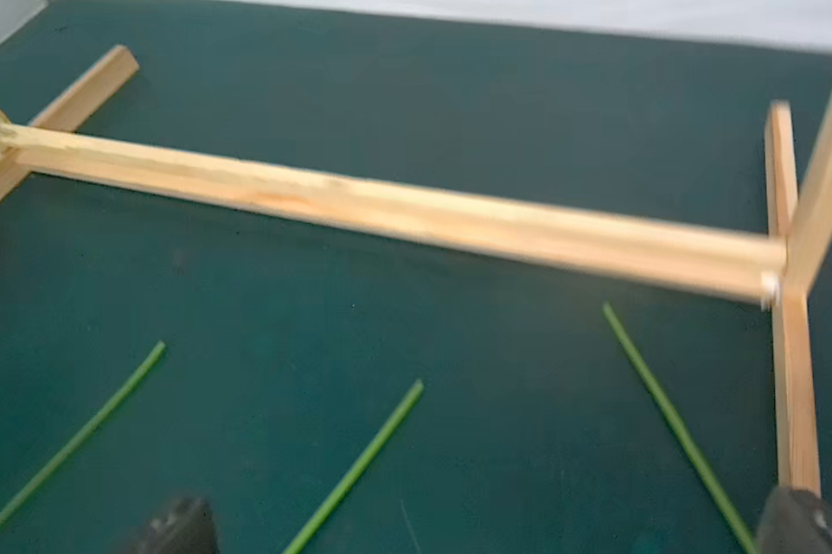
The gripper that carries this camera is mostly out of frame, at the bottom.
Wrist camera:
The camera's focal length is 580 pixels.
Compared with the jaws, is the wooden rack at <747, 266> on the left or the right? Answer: Hmm, right.
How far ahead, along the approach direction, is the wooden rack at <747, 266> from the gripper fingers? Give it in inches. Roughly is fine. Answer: Close to 8 in.
